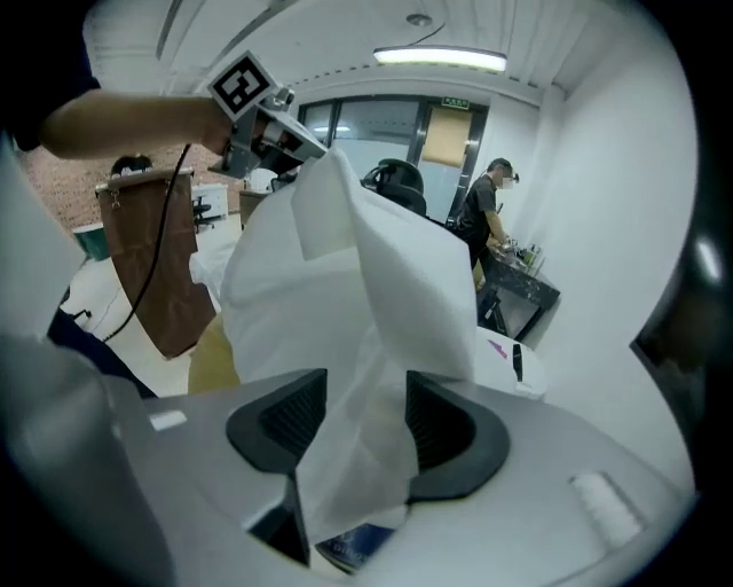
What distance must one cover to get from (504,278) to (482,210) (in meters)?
0.608

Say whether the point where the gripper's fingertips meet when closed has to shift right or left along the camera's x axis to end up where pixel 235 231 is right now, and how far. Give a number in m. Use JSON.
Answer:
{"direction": "left", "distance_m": 2.443}

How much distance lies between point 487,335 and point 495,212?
942mm

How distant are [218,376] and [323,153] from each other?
1.336 feet

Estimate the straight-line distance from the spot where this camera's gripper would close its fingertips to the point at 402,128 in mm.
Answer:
3229

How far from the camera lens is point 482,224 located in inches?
48.74

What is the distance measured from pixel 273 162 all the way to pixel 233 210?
4.711m

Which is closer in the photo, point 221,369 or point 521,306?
point 221,369

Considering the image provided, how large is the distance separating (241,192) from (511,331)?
13.438ft

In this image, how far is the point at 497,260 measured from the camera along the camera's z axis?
892 millimetres

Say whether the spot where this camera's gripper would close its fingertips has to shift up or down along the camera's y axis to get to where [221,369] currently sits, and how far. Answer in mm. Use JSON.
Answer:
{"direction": "down", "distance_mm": 107}

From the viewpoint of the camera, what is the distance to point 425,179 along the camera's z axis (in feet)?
7.565

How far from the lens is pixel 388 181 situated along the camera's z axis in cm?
70.2

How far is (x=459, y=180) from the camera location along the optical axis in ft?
6.808

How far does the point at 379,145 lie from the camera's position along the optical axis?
2370 mm

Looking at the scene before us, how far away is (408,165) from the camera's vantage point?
0.623 m

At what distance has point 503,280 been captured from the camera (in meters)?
0.905

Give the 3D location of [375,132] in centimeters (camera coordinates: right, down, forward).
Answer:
(13.2, -253.3, 230.5)

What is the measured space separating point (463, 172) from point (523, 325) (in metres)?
2.154

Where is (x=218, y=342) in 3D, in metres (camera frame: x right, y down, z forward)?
(-0.323, 0.122, 0.298)

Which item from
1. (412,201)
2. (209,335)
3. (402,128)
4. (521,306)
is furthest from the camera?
(402,128)

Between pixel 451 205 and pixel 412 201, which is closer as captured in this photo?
pixel 412 201

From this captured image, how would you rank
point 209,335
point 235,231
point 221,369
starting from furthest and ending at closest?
point 235,231
point 209,335
point 221,369

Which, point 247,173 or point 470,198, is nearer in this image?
point 247,173

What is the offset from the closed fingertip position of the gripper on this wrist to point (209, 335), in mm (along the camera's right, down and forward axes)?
(-349, 58, 197)

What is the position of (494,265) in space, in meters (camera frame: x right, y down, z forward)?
(0.770, -0.125, 0.911)

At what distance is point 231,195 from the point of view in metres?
3.180
